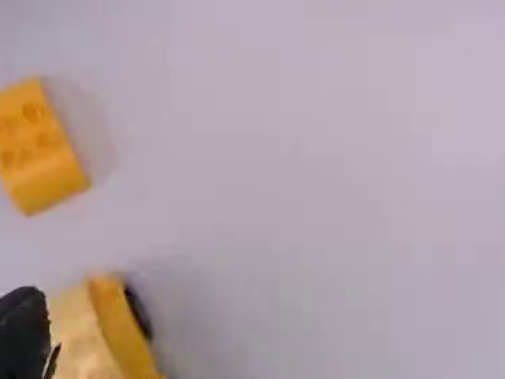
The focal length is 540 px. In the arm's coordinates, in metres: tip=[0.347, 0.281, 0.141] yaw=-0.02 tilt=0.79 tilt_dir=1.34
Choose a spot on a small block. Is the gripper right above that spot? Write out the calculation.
Small block: pixel (32, 144)
Where the gripper would land: (235, 301)
Gap right in the picture ~ -0.095 m
Gap up in the picture ~ 0.067 m
Picture right, in the arm's axes = (cos(yaw), sin(yaw)) = (cos(-0.02), sin(-0.02)) = (1.000, -0.020)
Picture up, in the arm's axes = (-sin(yaw), cos(yaw)) = (0.020, 1.000)
Move = gap right * picture right + gap up * picture up = -0.095 * (1.000, -0.020) + 0.067 * (0.020, 1.000) = (-0.094, 0.069) m
New position = tip + move = (0.347, 0.281) + (-0.094, 0.069) = (0.253, 0.350) m
Length of the move = sqrt((-0.094)**2 + 0.069**2) = 0.117 m
Lined up (within 0.02 m)? 0.117 >= 0.02, so no
